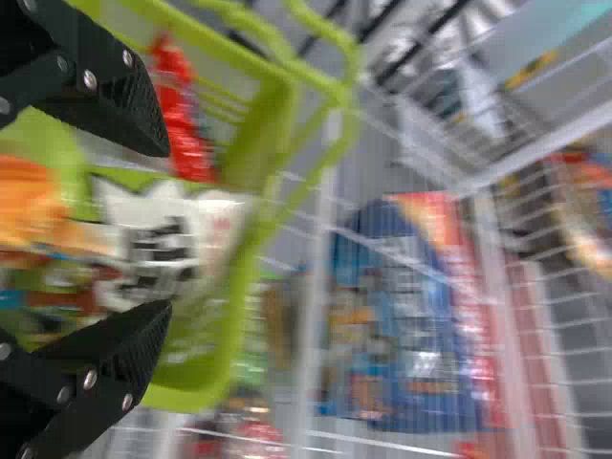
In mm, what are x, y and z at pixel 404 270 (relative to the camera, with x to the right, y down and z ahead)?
(108, 49, 431)

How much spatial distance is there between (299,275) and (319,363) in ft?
0.403

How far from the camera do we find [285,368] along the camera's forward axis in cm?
48.5

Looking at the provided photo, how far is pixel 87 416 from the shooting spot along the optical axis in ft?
0.359

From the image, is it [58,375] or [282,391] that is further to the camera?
[282,391]

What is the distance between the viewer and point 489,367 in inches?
15.46

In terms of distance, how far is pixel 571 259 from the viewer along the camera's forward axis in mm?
1041

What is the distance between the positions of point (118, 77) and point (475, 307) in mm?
412

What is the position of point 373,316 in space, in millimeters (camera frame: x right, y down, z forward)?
(72, 103, 433)

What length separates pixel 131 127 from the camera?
0.135 m

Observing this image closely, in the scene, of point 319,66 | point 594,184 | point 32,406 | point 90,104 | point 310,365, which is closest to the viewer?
point 32,406

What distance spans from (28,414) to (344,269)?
1.297 ft

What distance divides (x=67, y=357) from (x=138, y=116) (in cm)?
8.4

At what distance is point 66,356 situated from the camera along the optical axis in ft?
0.386

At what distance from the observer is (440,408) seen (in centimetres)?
37.1

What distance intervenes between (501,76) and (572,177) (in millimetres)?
1292

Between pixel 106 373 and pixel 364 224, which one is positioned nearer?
pixel 106 373

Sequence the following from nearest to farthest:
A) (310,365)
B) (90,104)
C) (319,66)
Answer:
(90,104) < (310,365) < (319,66)

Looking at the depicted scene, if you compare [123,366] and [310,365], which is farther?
[310,365]

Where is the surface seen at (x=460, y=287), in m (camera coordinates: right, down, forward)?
(0.168, 0.067, 0.421)

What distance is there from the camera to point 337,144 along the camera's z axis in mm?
280

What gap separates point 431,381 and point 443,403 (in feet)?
0.073

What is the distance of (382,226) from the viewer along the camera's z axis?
45.6 centimetres
